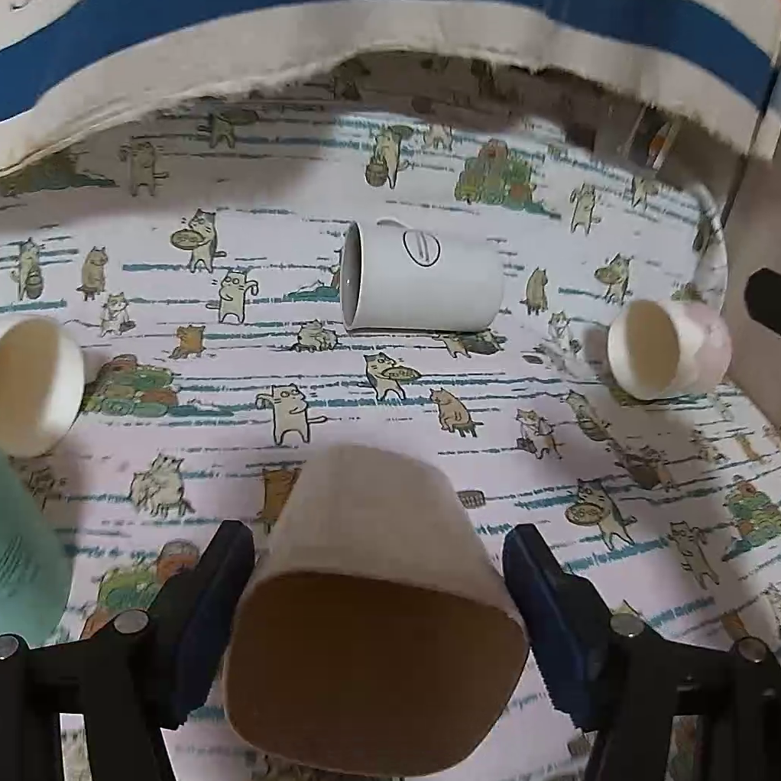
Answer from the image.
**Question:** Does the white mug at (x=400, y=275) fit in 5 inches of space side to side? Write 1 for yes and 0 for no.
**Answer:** 1

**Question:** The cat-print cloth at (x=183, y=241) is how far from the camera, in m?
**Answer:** Roughly 0.339 metres from the viewpoint.

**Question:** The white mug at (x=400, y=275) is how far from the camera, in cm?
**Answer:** 30.8 centimetres from the camera.

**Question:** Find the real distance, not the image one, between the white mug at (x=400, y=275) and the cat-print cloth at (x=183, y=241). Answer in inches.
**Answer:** About 7.0 inches, straight-line.

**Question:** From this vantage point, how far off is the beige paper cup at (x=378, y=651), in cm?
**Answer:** About 8.3 centimetres from the camera.

